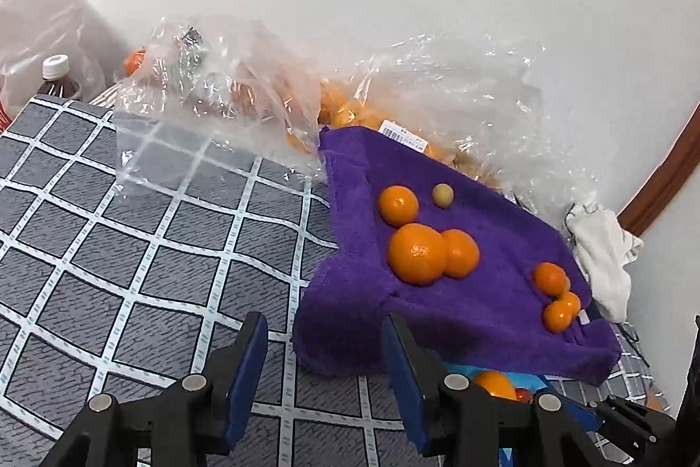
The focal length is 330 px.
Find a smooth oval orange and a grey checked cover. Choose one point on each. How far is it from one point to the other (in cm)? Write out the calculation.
Smooth oval orange: at (416, 246), depth ≈ 20.3 cm
Grey checked cover: at (53, 289), depth ≈ 11.5 cm
Difference across the image ≈ 19.1 cm
Depth difference = 20.3 − 11.5 = 8.8 cm
Straight-line distance = √(difference across the image² + depth difference²) = √(19.1² + 8.8²) = 21.0 cm
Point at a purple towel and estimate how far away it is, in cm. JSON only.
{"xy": [498, 337], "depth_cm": 17.3}
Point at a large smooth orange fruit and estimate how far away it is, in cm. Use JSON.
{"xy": [398, 203], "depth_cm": 24.4}
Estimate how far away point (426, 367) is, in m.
0.085
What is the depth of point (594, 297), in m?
0.346
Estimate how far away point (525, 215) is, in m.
0.358
